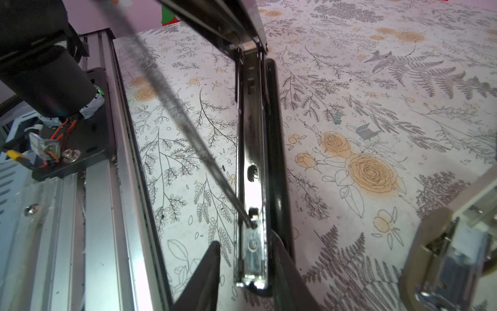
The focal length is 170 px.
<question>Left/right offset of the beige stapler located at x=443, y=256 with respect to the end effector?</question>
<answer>118 millimetres right</answer>
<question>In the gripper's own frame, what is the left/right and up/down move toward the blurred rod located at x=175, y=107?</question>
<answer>91 millimetres left, then 31 millimetres up</answer>
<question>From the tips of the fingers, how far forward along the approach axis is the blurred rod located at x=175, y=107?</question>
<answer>Approx. 170 millimetres</answer>
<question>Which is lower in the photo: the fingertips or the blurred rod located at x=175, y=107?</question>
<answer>The fingertips</answer>
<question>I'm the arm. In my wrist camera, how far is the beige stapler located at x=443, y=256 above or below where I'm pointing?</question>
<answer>11 millimetres down</answer>
